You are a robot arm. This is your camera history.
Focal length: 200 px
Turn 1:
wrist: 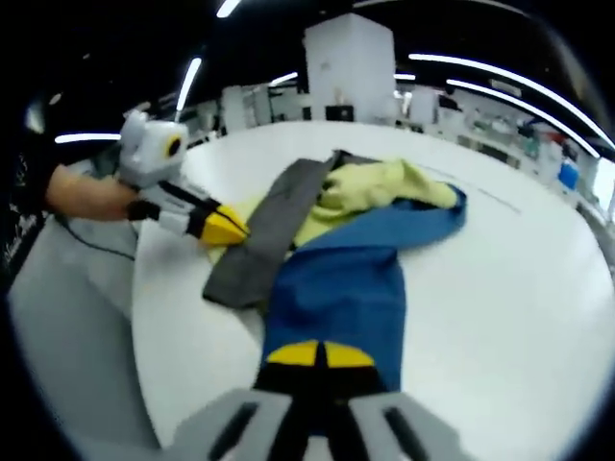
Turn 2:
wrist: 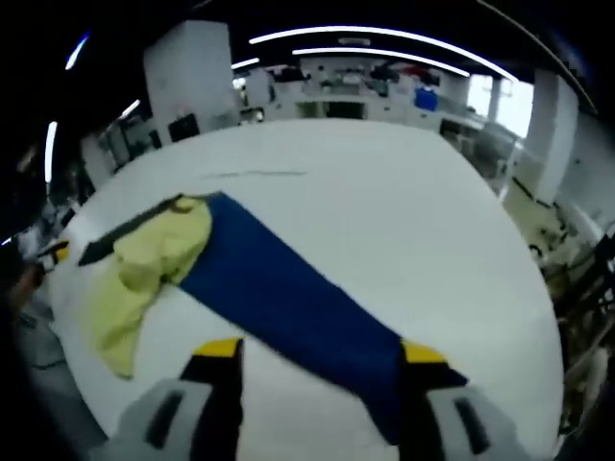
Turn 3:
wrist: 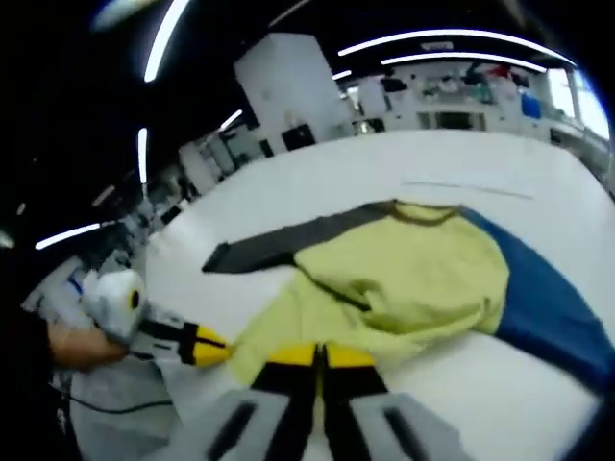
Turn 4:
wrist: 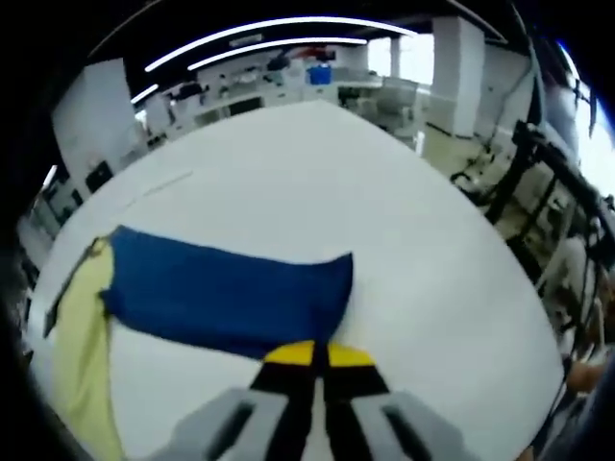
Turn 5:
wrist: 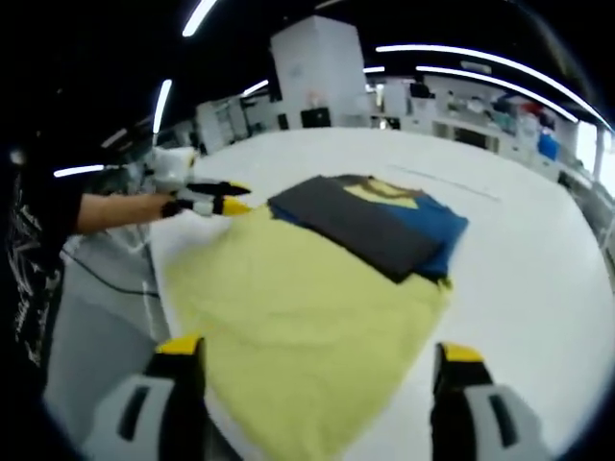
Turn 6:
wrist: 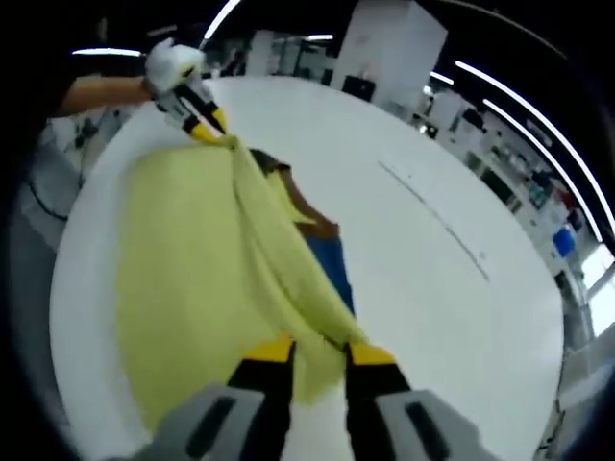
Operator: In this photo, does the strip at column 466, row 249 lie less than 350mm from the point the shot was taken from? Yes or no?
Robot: yes
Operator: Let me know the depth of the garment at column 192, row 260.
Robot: 139mm
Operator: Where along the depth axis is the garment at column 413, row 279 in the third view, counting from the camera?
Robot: 180mm
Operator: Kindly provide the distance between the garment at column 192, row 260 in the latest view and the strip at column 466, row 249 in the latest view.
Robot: 353mm
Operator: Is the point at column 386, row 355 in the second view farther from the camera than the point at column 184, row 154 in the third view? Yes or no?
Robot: no
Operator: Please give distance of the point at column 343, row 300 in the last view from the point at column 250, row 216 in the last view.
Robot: 111mm
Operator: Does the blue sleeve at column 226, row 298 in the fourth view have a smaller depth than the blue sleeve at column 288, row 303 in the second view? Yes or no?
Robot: yes
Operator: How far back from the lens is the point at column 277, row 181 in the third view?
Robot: 725mm
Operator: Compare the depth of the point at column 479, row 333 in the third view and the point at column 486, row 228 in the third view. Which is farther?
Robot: the point at column 486, row 228 in the third view
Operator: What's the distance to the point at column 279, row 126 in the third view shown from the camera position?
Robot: 2591mm
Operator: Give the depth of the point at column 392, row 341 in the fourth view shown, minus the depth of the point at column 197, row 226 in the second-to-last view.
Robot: -282mm
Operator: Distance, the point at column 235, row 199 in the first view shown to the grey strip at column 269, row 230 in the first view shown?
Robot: 156mm
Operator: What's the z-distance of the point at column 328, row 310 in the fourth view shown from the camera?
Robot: 128mm
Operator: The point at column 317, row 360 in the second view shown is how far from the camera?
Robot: 147mm
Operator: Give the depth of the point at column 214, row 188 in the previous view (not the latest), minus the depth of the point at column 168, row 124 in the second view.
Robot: -1406mm
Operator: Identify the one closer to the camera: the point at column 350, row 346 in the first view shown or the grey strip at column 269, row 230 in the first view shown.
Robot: the point at column 350, row 346 in the first view shown
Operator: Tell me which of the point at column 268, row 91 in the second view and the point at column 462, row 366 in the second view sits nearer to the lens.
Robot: the point at column 462, row 366 in the second view
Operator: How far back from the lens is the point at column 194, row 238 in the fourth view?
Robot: 213mm
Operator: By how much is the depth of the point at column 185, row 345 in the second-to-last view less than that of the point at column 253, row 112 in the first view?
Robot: 4450mm
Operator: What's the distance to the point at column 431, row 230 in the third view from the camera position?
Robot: 246mm
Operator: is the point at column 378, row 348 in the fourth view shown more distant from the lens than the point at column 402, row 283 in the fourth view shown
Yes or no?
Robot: no
